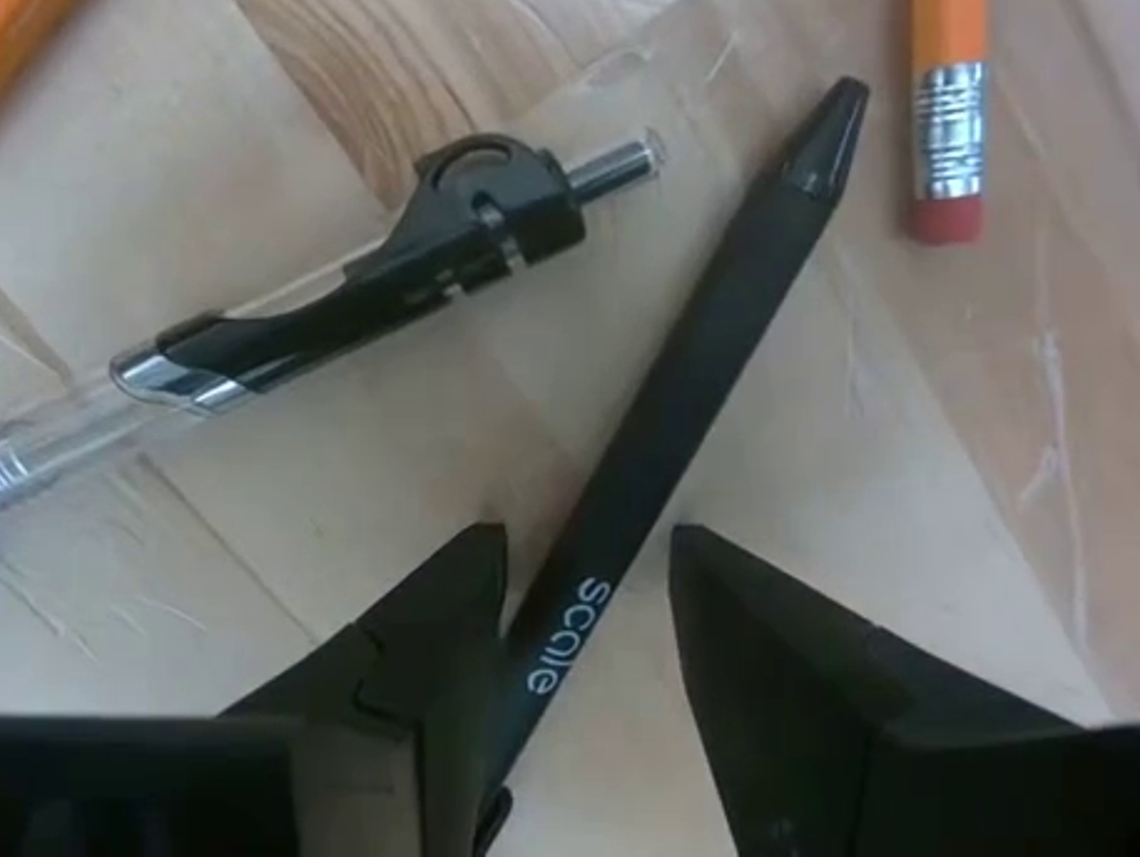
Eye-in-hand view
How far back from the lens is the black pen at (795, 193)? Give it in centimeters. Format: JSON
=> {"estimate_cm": 8.9}
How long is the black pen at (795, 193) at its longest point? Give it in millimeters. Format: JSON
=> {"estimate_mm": 88}
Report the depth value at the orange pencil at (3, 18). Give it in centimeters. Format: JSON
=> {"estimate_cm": 8.2}
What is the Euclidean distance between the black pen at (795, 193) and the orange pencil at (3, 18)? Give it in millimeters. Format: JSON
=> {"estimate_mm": 86}
